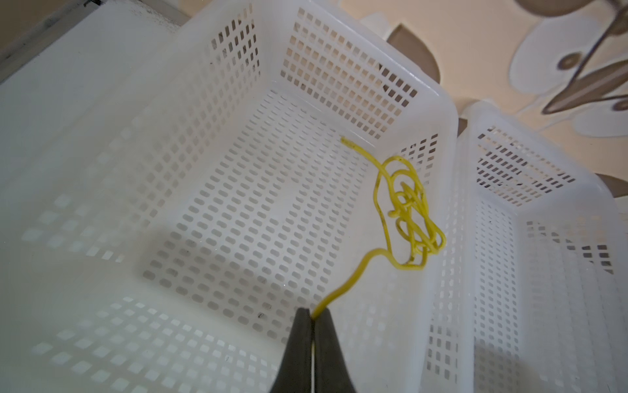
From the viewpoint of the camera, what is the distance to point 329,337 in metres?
0.07

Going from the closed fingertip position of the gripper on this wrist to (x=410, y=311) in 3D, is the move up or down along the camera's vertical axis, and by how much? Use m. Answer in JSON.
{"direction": "down", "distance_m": 0.031}

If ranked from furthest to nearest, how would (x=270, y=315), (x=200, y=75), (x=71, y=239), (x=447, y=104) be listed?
(x=447, y=104) > (x=270, y=315) > (x=200, y=75) > (x=71, y=239)

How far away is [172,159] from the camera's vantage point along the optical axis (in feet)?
0.66

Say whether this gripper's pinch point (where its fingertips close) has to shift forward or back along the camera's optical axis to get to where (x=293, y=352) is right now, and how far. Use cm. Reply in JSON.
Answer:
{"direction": "back", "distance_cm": 2.6}

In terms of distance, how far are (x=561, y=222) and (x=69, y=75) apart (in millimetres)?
671

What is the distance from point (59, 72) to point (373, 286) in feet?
1.27

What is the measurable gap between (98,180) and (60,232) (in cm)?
3.4

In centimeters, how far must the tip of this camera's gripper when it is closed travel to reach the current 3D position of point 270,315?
14.9

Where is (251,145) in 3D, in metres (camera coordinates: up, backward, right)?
(0.059, -0.270, -0.076)

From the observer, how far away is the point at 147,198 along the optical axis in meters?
0.19

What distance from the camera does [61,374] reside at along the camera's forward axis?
10.6cm

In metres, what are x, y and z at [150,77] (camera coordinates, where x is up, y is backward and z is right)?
(0.078, -0.154, -0.115)

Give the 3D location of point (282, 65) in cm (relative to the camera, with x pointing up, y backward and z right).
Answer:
(16.2, -28.9, -4.1)

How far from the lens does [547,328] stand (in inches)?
11.86

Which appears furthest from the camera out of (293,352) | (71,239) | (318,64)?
(318,64)

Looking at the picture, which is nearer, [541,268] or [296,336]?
[296,336]

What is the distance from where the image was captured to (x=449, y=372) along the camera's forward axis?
0.17 meters

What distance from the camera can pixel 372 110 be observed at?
0.982ft

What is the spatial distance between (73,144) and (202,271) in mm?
134

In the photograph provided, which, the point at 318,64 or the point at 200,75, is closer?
the point at 200,75

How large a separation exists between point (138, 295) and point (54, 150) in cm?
12.5

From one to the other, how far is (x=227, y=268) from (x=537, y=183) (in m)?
0.46

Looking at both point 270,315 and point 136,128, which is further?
point 270,315

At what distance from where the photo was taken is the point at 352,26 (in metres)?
0.24

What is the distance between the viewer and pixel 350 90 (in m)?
0.29

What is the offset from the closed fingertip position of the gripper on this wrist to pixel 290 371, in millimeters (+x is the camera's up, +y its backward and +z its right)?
(5, 33, -6)
